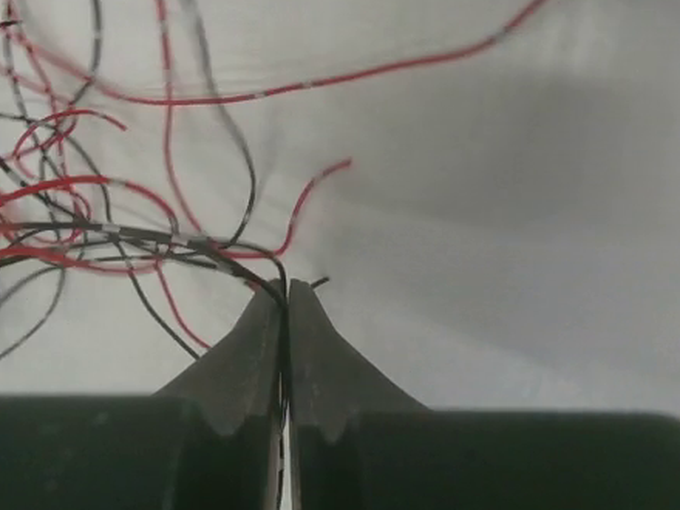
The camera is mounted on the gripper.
Q: Is the surface at x=232, y=292 nearer to the camera than the surface at x=441, y=132, or the other way round?
A: Weighing the surface at x=441, y=132 against the surface at x=232, y=292 for camera distance, the nearer is the surface at x=441, y=132.
Q: How far into the scene is the surface at x=535, y=39, counting from the camera? Report lengths in cm.
A: The surface at x=535, y=39 sits 13.7cm from the camera.
Q: Is the surface at x=227, y=95 out past 30cm from the camera?
A: Nope
Q: How far away from the viewer does the surface at x=238, y=88 sit? Report lengths in cm.
A: The surface at x=238, y=88 is at a depth of 17.2cm.
Q: What depth does the camera see the surface at x=11, y=47 at? Report lengths in cm.
A: Measured from the camera, the surface at x=11, y=47 is 20.6cm away.
